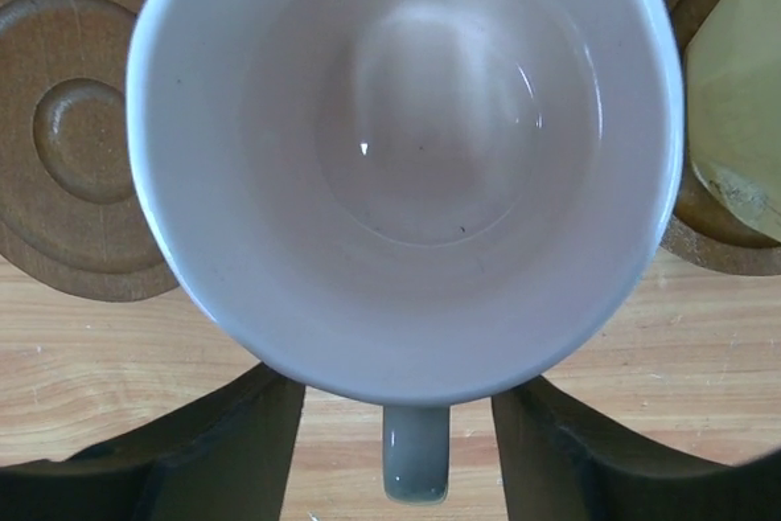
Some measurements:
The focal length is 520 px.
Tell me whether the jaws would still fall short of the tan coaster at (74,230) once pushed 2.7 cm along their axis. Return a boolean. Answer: True
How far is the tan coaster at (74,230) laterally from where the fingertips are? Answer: 11.6 cm to the left
